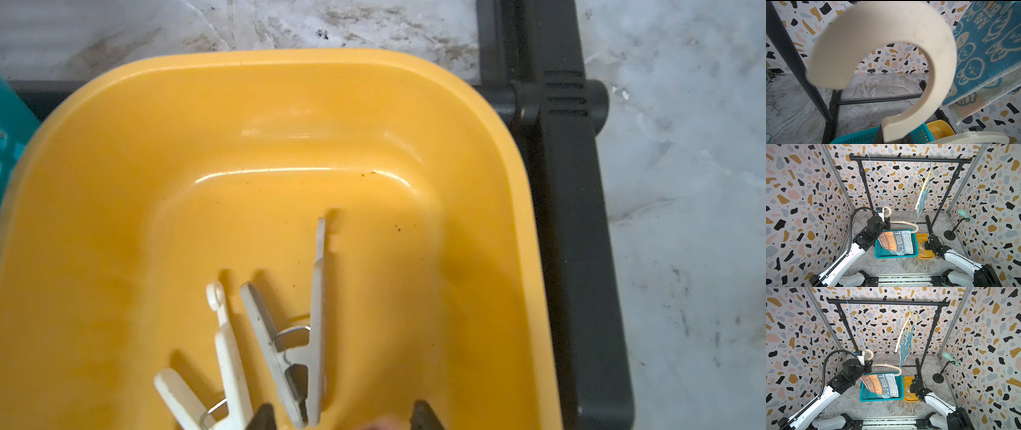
The separation between the fingertips and the white clothespins at (316,309) measures 58 mm.
